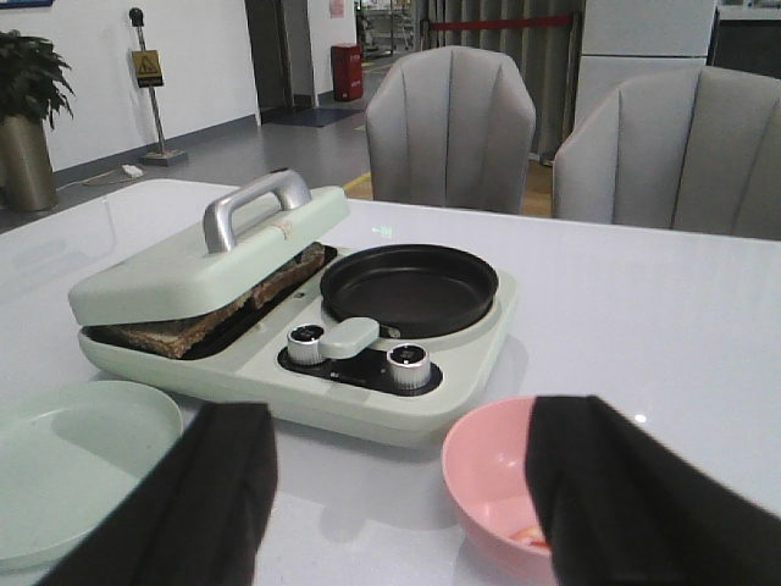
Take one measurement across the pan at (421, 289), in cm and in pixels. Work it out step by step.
Real span ≈ 15.6 cm
Opposite edges: (321, 291), (494, 291)
Apparent span = 494 − 321 = 173 px
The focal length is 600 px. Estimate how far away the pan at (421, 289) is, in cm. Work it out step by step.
Distance = focal length × real span / apparent span = 600 × 15.6 / 173 = 54.1 cm
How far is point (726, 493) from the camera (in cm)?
7.6
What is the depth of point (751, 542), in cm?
6.6
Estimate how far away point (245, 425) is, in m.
0.099
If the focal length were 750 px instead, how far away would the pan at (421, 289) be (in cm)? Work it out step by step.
Distance = focal length × real span / apparent span = 750 × 15.6 / 173 = 67.6 cm
